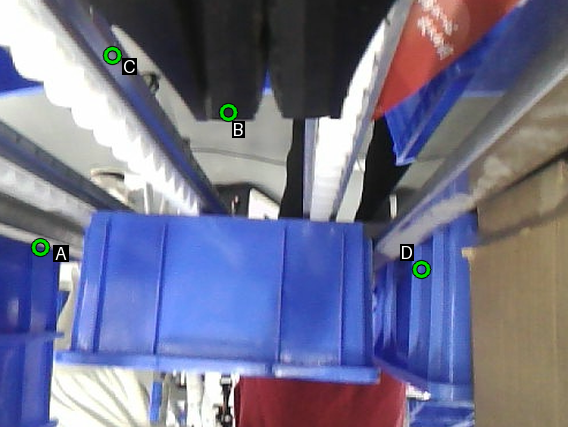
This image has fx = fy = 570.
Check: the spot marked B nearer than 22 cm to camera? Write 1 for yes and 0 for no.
1
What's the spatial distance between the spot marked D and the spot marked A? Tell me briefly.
I'd say 63.8 cm.
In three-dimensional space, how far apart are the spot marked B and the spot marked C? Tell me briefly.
Approximately 25.0 cm.
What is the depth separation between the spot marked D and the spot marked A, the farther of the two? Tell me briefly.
By about 31.8 cm.
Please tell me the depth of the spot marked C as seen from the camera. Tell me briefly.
That's 33.4 cm.
